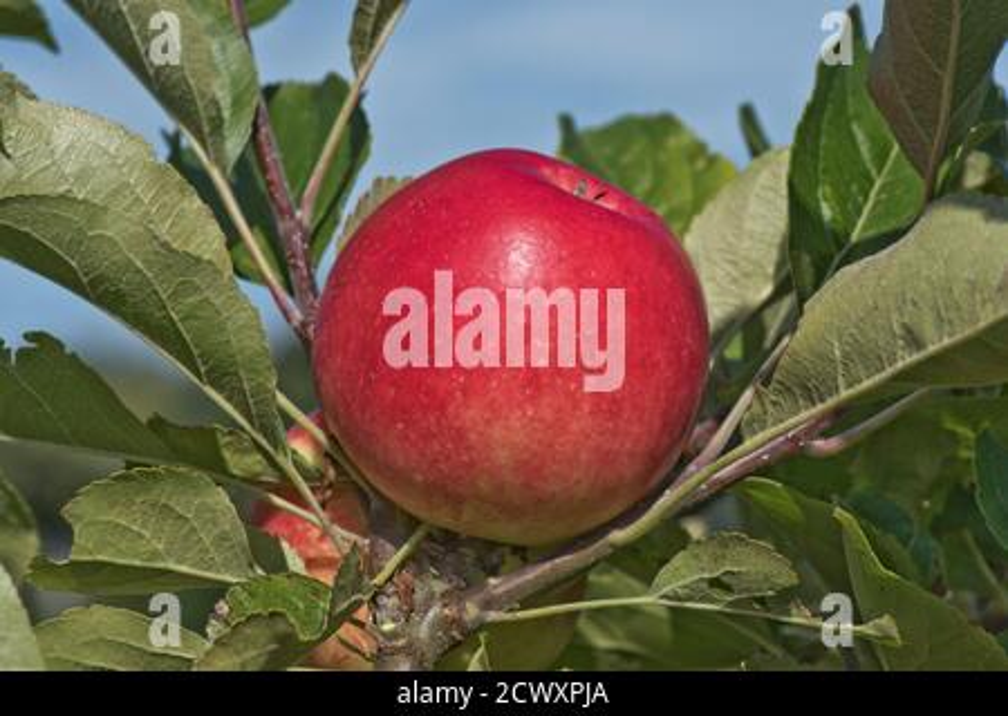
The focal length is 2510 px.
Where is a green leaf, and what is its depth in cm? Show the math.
Position in the image: (845, 173)
Edges: (805, 300), (859, 12)
Apparent size = √((859 − 805)² + (300 − 12)²) = 293 px
True size ≈ 6.3 cm
Depth = focal length × true size / apparent size = 2510 × 6.3 / 293 = 54.0 cm
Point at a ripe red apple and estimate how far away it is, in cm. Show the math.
Position in the image: (511, 347)
Edges: (332, 271), (691, 424)
Apparent size = √((691 − 332)² + (424 − 271)²) = 390 px
True size ≈ 7.1 cm
Depth = focal length × true size / apparent size = 2510 × 7.1 / 390 = 45.7 cm
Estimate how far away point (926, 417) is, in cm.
60.4
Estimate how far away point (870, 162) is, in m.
0.544
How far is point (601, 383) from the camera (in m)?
0.455
